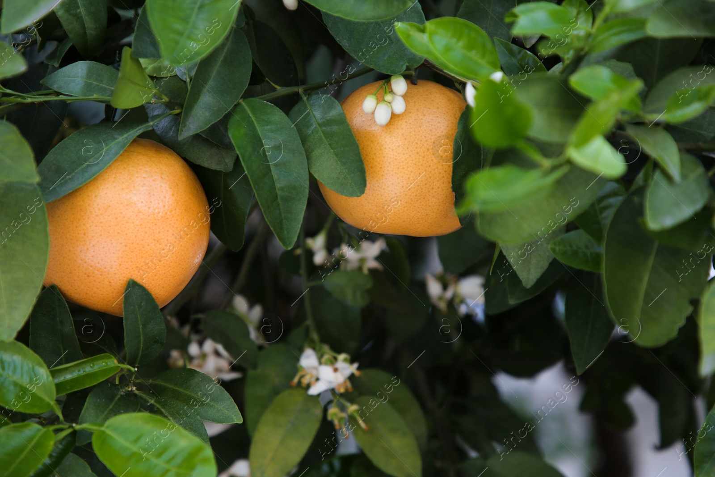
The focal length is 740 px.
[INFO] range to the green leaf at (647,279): 15.6 inches.
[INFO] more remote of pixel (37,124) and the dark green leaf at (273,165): Pixel (37,124).
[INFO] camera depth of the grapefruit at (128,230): 18.2 inches.
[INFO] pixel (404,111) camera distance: 19.2 inches.
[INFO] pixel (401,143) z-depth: 19.1 inches.
